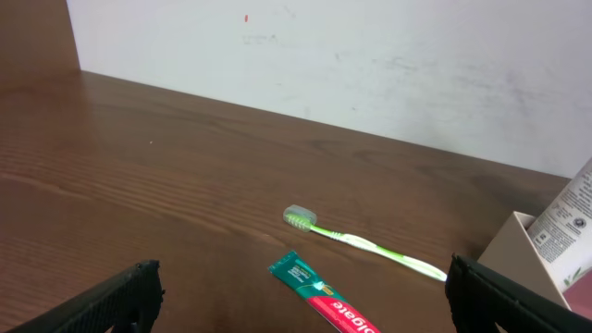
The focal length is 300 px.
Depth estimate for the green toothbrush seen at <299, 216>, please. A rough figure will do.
14 inches
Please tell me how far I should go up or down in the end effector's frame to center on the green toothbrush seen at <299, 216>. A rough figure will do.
down 5 inches
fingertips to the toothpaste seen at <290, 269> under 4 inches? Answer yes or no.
no
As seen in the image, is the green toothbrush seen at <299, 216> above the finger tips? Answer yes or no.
yes
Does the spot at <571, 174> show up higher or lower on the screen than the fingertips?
higher
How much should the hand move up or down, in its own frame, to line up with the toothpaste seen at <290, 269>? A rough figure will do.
down 6 inches
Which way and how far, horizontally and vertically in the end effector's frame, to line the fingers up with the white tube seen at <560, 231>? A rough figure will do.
right 8 inches, down 3 inches
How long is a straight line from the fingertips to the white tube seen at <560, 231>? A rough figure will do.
10 inches
